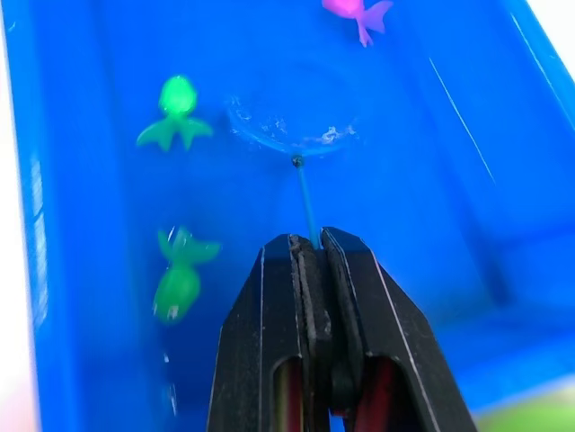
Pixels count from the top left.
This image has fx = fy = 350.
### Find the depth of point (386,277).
It's 6.8 cm away.

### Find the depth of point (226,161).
It's 17.5 cm away.

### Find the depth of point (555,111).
It's 12.9 cm away.

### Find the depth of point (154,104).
It's 18.0 cm away.

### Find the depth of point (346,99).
It's 19.0 cm away.

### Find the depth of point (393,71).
It's 19.6 cm away.

